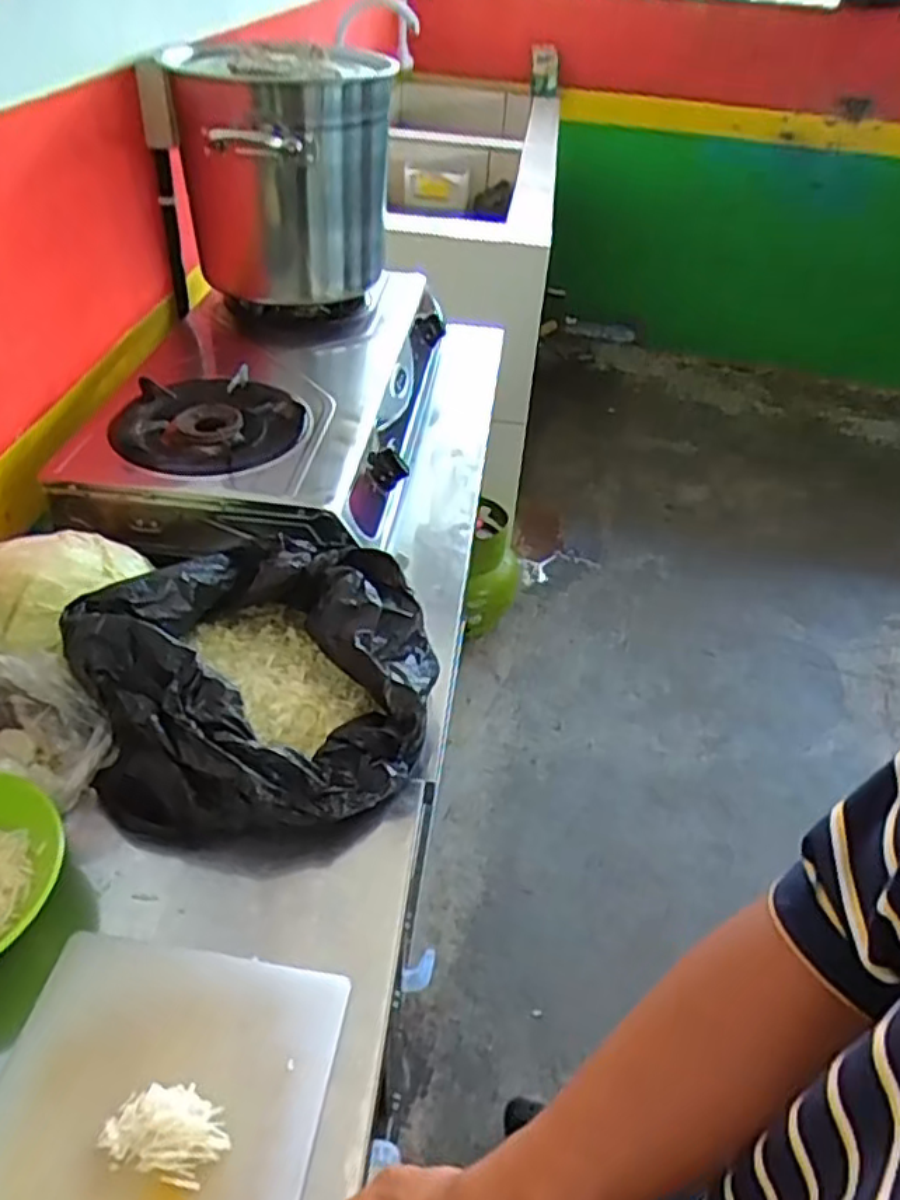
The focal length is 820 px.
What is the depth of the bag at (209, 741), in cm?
70.6
